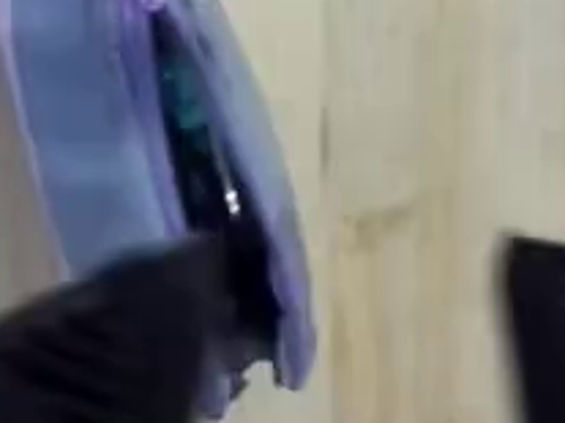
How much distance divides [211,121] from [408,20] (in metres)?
0.161

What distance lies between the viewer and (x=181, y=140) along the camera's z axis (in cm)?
32.5

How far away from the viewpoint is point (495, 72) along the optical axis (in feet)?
1.544

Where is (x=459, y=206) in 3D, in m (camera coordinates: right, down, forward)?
(0.086, -0.003, 0.477)

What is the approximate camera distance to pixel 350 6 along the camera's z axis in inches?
17.20

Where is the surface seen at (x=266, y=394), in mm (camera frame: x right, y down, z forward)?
(-7, 83, 458)

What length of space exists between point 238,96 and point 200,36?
0.076 feet

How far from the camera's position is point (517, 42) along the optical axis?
47.2 cm

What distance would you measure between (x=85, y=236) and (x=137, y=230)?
0.022 m

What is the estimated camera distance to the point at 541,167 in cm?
49.2

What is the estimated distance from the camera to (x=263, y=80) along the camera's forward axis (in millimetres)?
428

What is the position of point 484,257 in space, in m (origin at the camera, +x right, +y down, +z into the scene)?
(0.100, 0.023, 0.489)

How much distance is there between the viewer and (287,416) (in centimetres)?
46.5

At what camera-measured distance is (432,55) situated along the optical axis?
1.499 feet

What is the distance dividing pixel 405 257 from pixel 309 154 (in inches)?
2.84

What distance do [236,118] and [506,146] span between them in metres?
0.203

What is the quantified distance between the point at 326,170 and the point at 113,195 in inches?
5.63

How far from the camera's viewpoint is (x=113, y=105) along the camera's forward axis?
0.318 meters
